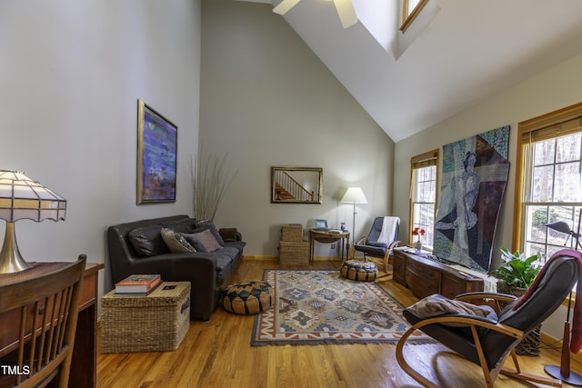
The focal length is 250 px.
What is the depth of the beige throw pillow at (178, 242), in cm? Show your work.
Opposite edges: (161, 229), (196, 252)
Actual size ~ 42.9 cm
Size in pixels = sqrt((196 - 161)**2 + (252 - 229)**2) = 42 px
Distance = focal length * actual size / size in pixels = 250 * 42.9 / 42 = 255.4 cm
